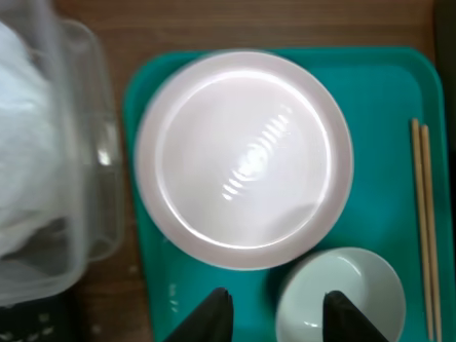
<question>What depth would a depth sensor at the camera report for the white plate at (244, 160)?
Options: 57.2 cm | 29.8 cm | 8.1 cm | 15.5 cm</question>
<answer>29.8 cm</answer>
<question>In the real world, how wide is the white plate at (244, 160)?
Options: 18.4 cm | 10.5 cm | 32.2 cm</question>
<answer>18.4 cm</answer>
